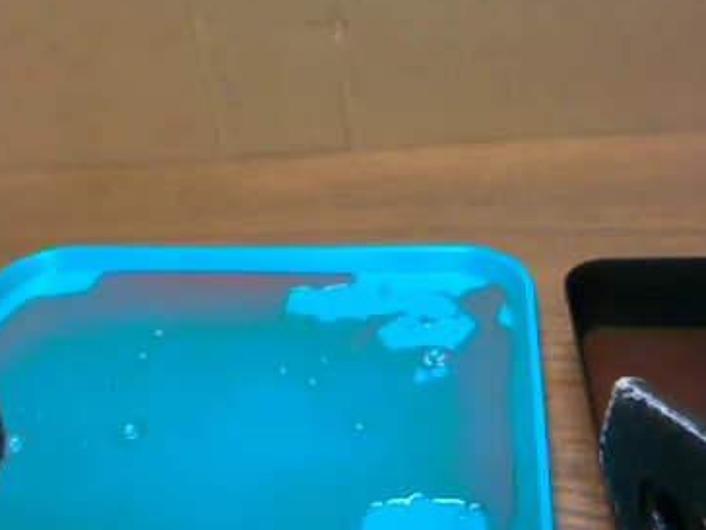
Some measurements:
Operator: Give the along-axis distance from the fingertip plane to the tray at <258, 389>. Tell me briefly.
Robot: Estimated 20.5cm.
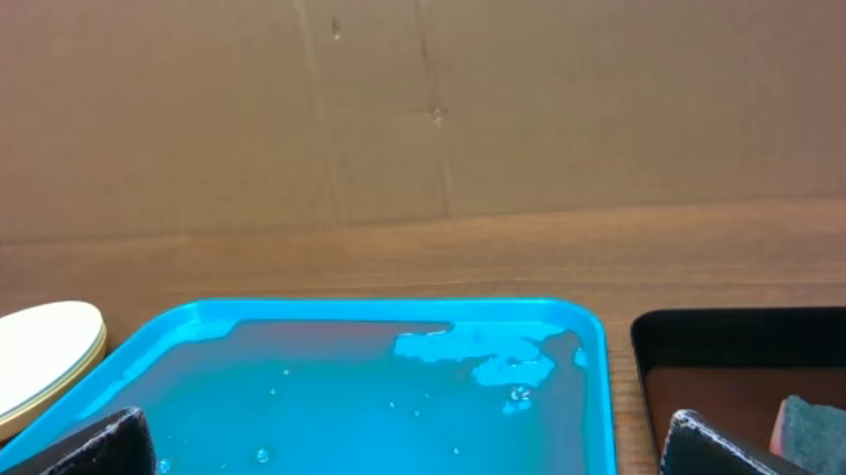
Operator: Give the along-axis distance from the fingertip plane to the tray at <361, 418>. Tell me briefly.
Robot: Estimated 20.8cm.
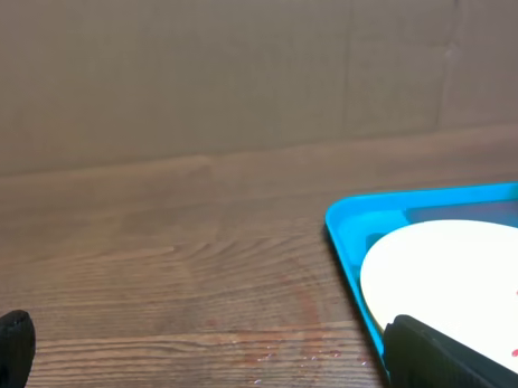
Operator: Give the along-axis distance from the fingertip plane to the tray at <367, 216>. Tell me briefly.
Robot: Estimated 28.7cm.
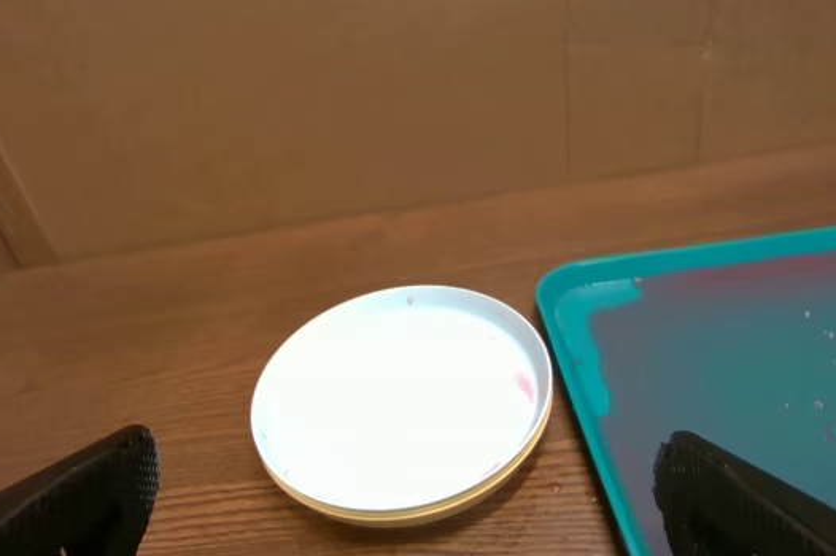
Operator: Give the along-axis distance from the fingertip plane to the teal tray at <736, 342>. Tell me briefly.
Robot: Estimated 21.0cm.
